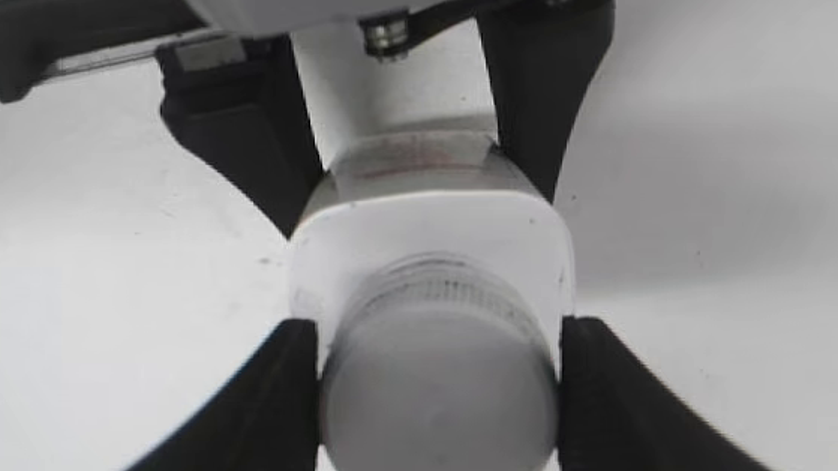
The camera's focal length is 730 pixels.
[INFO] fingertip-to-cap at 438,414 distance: 0.4 inches
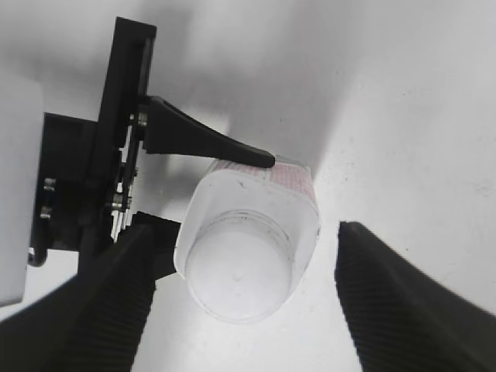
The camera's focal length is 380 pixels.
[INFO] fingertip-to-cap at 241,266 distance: 0.6 inches
